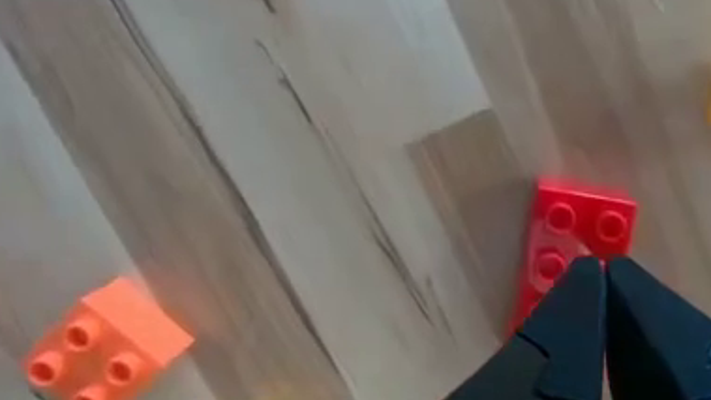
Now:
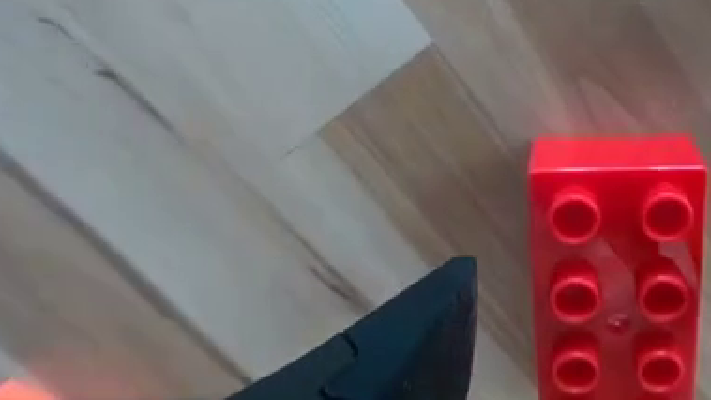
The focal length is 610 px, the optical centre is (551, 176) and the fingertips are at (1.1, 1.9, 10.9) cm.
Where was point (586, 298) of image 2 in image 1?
[558, 268]
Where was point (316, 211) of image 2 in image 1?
[388, 196]
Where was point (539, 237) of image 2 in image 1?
[538, 226]
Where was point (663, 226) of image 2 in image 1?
[608, 232]
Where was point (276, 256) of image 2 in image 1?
[353, 225]
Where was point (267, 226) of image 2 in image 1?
[353, 200]
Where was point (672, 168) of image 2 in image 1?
[618, 200]
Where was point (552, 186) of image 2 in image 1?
[549, 200]
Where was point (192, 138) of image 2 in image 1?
[321, 127]
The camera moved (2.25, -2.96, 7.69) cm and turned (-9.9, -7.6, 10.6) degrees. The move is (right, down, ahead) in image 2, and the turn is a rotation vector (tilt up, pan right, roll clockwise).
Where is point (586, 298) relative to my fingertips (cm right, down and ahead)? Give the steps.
In image 1: (558, 268)
Lens distortion: small
Without the rotation = (558, 268) rotated by (9.9, 7.6, -10.6) degrees = (646, 152)
Parallax in y = 152 − 298 = -146 px
Pixels from centre = 152 − 176 = -24 px
Depth = (focal length × move down − pixels from centre × move ahead) / parallax = (610 × (-2.96) − (-24) × 7.69) / (-146) = (-1805.6 − (-184.56)) / (-146) = -1621.04 / (-146) = 11.1 cm
Right of the camera = (x − centre x) × depth / focal length = (586 − 551) × 11.1 / 610 = 0.6 cm
Down from the camera = (y − centre y) × depth / focal length = (298 − 176) × 11.1 / 610 = 2.2 cm
From the fingertips = (right, down, depth) − fingertips = (0.6, 2.2, 11.1) − (1.1, 1.9, 10.9) = (-0.5, 0.3, 0.2) cm
Is that point where the fingertips would close? yes
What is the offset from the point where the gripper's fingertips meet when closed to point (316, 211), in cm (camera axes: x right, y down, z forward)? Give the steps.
In image 1: (388, 196)
Lens distortion: small
Without the rotation = (388, 196) rotated by (9.9, 7.6, -10.6) degrees = (468, 113)
Parallax in x = 468 − 316 = 152 px
Pixels from centre = 468 − 551 = -83 px
Depth = (focal length × move right − pixels from centre × move ahead) / parallax = (610 × 2.25 − (-83) × 7.69) / 152 = (1372.5 − (-638.27)) / 152 = 2010.77 / 152 = 13.2 cm
Right of the camera = (x − centre x) × depth / focal length = (316 − 551) × 13.2 / 610 = -5.1 cm
Down from the camera = (y − centre y) × depth / focal length = (211 − 176) × 13.2 / 610 = 0.8 cm
From the fingertips = (right, down, depth) − fingertips = (-5.1, 0.8, 13.2) − (1.1, 1.9, 10.9) = (-6.2, -1.1, 2.3) cm
Is that point where the fingertips would close? no
